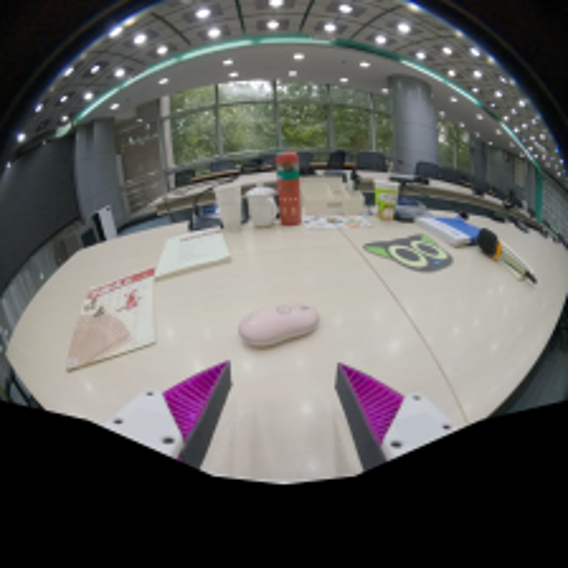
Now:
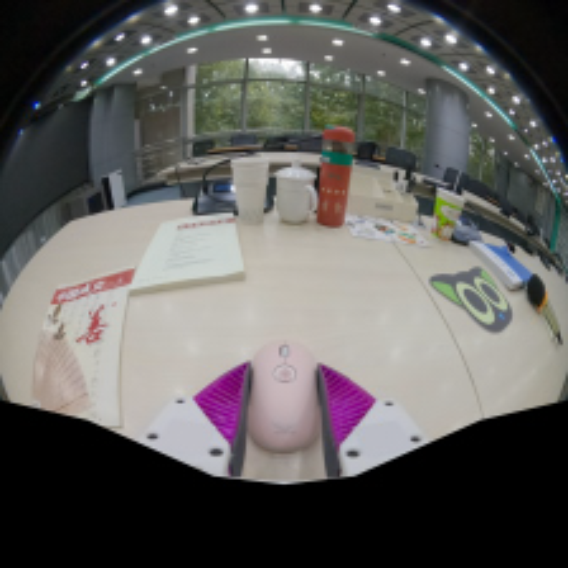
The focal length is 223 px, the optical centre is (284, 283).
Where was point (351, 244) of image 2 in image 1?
[304, 234]
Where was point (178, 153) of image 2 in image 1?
[161, 185]
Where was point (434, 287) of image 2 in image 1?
[367, 250]
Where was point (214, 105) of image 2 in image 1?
[189, 133]
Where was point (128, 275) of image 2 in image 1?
[150, 271]
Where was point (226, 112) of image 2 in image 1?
[202, 139]
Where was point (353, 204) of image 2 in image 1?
[309, 207]
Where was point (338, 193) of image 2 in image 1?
[292, 200]
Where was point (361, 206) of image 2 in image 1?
[316, 208]
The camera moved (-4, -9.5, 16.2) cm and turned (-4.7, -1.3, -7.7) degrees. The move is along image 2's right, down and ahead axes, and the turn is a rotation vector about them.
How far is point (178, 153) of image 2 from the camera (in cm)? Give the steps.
Match in image 1: (161, 185)
Lens distortion: too large to triangulate
Depth ~ 397.7 cm
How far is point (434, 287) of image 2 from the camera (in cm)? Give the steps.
Match in image 1: (367, 250)
Lens distortion: too large to triangulate
Depth ~ 31.0 cm
